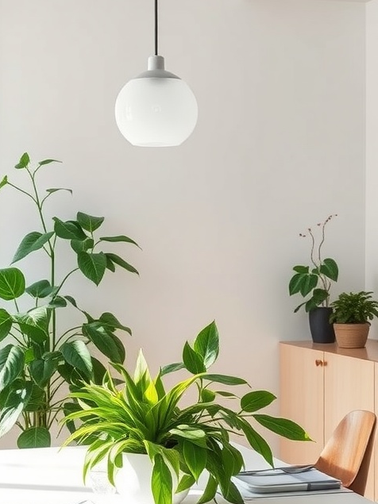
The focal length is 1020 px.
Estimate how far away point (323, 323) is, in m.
4.91
